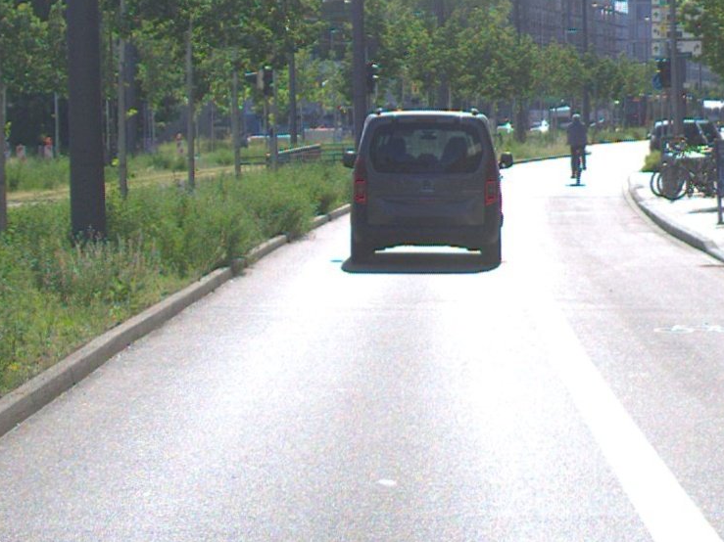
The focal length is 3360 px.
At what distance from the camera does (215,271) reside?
32592mm

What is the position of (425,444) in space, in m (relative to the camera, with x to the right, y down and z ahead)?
(0.31, 0.84, 16.40)

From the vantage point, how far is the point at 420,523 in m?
13.1

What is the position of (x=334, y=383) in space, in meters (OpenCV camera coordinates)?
(-0.16, 0.67, 20.08)

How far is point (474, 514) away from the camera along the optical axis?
13.5m

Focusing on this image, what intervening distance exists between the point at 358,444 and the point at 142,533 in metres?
3.82

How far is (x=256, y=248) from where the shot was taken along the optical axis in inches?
1410

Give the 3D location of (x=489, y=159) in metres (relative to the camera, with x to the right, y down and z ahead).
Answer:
(1.47, -1.28, 38.65)

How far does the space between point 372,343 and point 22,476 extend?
30.6 feet

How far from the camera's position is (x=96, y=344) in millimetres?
21888

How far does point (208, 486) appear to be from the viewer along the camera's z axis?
1439 cm

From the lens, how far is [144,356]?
73.5 ft

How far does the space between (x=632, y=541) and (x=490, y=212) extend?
2617 cm

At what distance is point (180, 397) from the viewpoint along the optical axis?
19056 millimetres

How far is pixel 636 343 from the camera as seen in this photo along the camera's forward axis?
2427cm
